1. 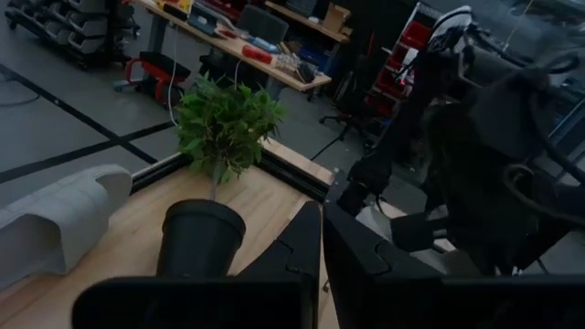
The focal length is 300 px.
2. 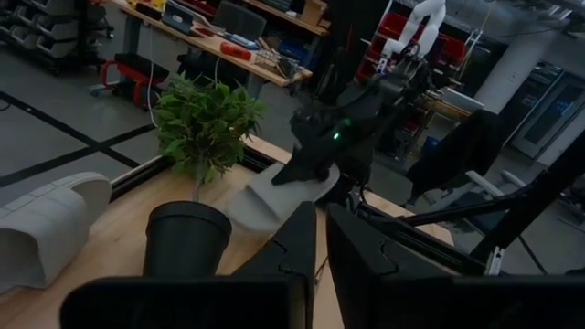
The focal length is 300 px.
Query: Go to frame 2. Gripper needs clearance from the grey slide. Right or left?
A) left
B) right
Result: B
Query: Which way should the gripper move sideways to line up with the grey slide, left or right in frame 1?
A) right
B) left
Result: B
